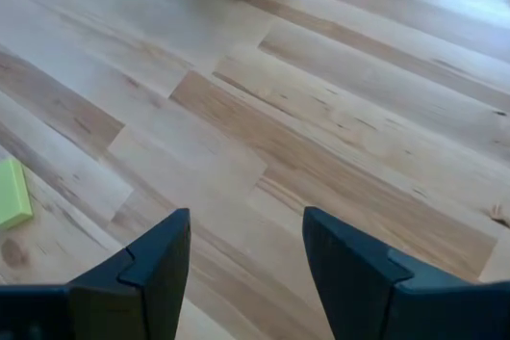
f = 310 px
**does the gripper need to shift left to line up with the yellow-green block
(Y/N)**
Y.

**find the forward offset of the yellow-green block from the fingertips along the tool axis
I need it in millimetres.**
166 mm.

